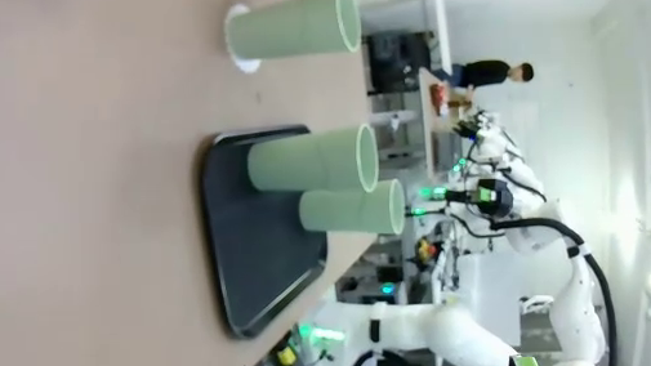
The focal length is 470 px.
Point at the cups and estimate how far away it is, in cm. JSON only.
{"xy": [297, 26], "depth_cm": 54.4}
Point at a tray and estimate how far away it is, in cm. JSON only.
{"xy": [250, 242], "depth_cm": 62.0}
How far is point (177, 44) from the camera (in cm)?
48.2
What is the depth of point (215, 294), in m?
0.54
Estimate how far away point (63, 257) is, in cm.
33.6
